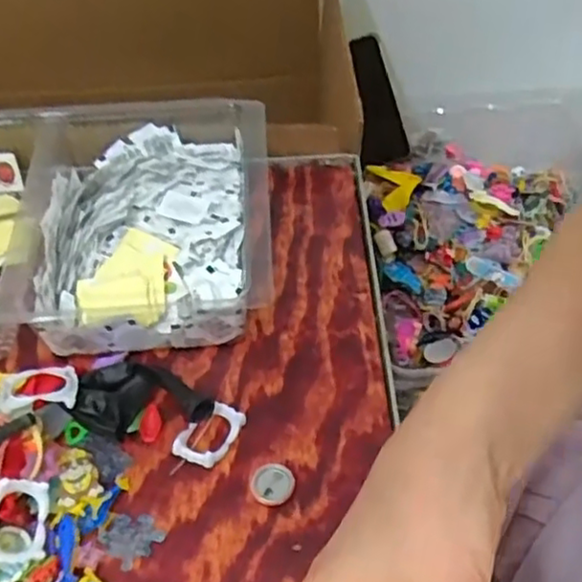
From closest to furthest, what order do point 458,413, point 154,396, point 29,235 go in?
point 458,413, point 154,396, point 29,235

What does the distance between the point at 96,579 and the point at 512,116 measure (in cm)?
80.5

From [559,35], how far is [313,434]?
2.252 ft

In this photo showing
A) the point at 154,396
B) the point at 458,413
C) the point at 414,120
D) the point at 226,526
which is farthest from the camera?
the point at 414,120

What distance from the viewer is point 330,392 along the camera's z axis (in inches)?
16.67

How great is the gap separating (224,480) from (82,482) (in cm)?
7.9

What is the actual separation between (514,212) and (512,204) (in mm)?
25

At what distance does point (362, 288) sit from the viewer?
48.0 cm

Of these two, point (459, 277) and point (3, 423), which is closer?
point (3, 423)

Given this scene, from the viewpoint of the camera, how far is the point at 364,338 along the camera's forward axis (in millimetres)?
453

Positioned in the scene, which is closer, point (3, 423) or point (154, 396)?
point (3, 423)

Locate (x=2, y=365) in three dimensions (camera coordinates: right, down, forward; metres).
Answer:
(-0.187, 0.049, 0.449)

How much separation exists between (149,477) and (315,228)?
221mm

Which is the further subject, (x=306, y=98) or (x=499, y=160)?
(x=499, y=160)

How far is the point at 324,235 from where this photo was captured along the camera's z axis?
51.3cm

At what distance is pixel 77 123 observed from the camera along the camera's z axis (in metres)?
0.534

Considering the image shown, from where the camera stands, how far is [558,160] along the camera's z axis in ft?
3.319

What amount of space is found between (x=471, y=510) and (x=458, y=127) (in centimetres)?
81.1

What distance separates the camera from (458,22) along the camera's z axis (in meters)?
0.818

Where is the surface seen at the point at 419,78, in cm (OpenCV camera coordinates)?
(18.5, -30.4, 98.5)

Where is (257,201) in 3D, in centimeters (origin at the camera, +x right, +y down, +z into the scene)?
(-2.5, -6.8, 53.0)

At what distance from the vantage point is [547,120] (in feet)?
3.052

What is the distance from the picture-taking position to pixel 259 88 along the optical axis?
34.72 inches
